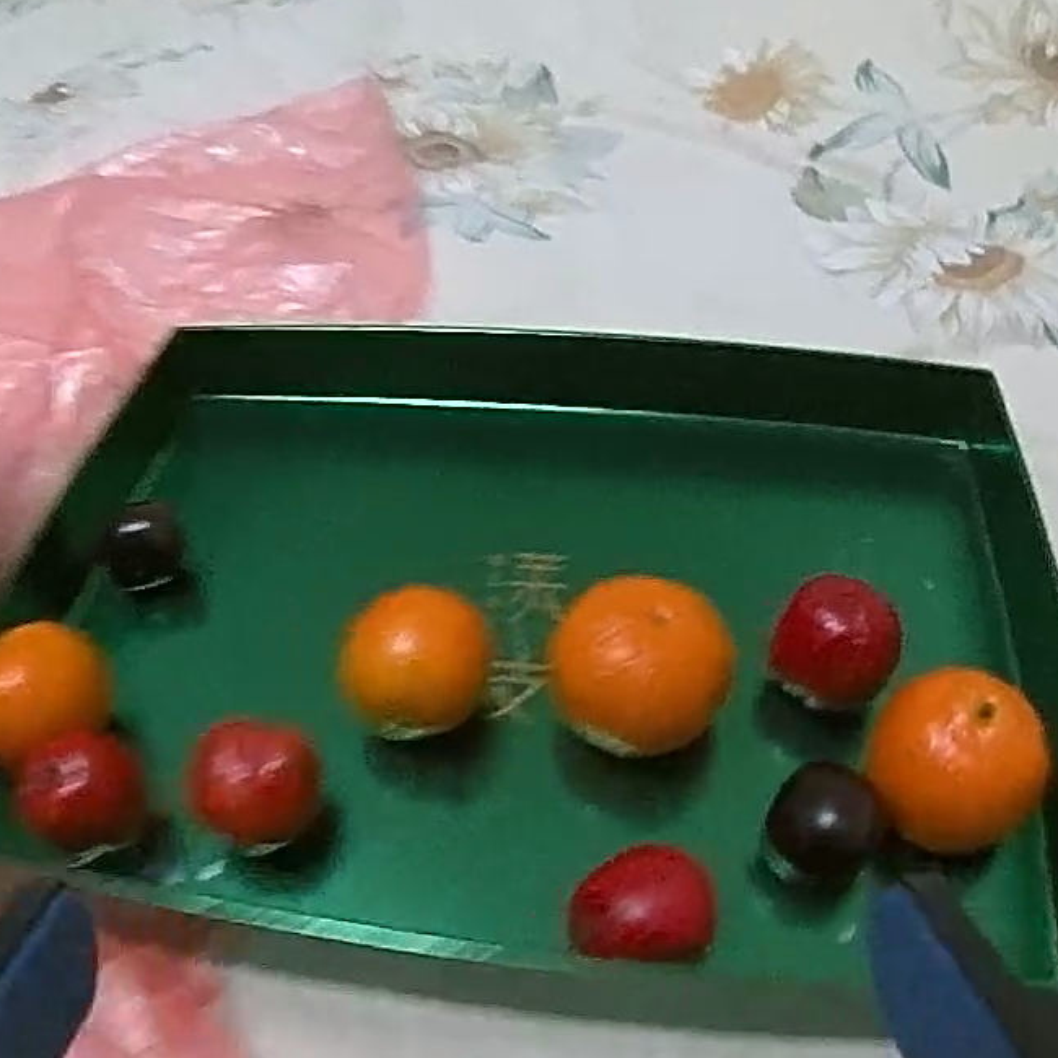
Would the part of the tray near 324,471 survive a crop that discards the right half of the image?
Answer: yes
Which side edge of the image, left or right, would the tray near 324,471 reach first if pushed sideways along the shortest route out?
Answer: left
